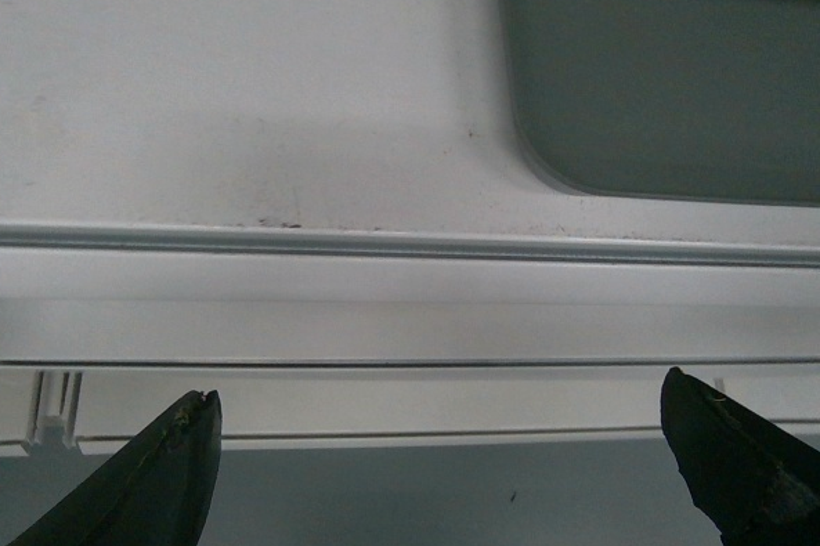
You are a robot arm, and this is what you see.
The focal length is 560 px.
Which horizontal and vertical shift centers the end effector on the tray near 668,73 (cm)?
11.6 to the right / 2.2 up

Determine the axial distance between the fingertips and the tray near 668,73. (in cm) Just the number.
18.5

